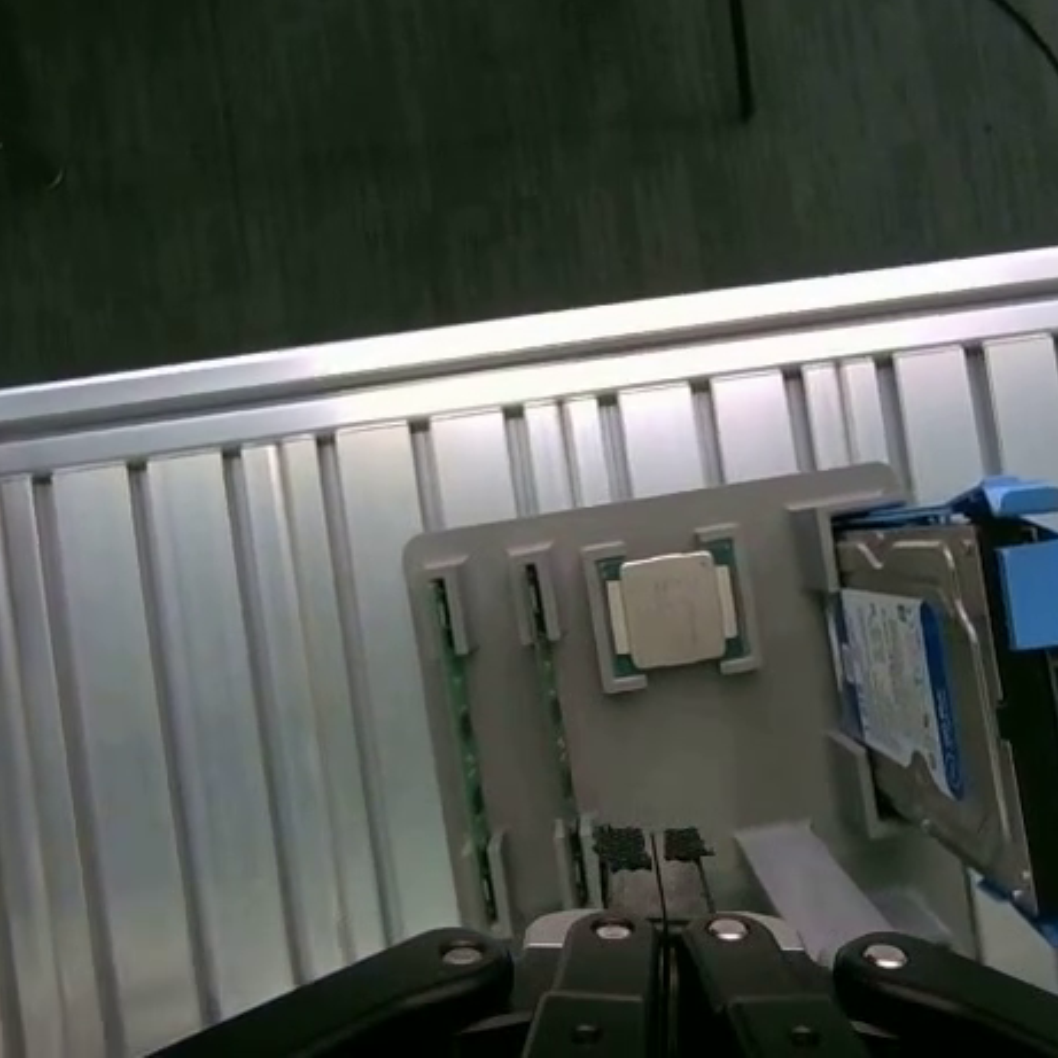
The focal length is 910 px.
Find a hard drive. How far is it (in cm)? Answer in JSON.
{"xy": [955, 689], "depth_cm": 25.3}
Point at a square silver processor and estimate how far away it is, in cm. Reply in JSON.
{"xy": [680, 609], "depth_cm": 36.0}
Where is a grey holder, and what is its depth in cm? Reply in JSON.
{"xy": [735, 747], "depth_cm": 37.2}
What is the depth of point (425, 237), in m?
1.220
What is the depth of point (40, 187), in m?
1.205
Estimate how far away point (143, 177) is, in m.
1.210
